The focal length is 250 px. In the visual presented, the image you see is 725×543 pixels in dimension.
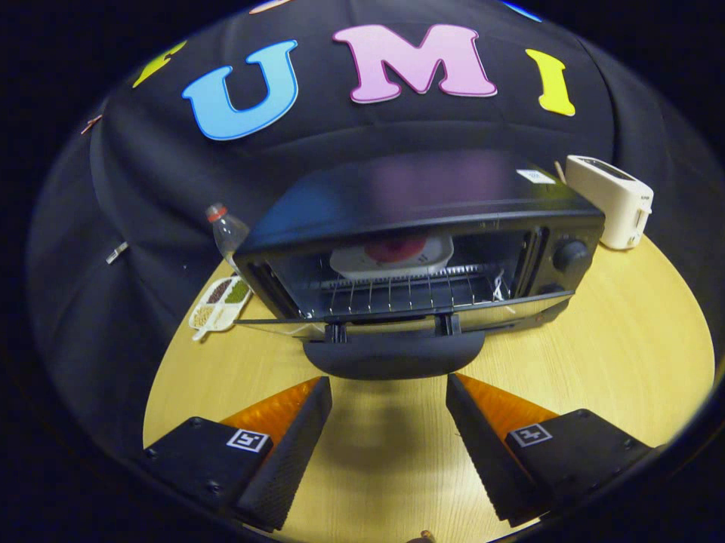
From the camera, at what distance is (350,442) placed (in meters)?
0.201

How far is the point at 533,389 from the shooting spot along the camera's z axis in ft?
0.610

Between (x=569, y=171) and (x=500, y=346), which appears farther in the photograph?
(x=569, y=171)

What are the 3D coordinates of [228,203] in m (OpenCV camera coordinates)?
(-0.416, -0.241, 0.655)

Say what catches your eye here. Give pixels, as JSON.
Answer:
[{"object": "wooden table", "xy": [624, 354]}, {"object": "lowered door", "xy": [393, 351]}, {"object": "toaster oven", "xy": [421, 249]}]

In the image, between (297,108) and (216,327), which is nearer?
(216,327)

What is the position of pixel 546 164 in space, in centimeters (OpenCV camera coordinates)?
(54.1, -38.6, 52.8)

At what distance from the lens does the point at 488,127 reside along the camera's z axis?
1.596ft

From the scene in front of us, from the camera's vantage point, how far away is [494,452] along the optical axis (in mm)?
57

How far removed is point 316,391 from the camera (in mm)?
125

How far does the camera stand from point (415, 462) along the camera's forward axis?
165 millimetres

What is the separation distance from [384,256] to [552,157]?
0.694 meters

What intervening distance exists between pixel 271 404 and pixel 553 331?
0.307 meters

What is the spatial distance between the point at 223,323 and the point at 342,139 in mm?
547

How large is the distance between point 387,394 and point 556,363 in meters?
0.198

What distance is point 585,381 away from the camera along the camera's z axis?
161mm

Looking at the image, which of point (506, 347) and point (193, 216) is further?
point (193, 216)

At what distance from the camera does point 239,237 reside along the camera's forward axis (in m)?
0.338
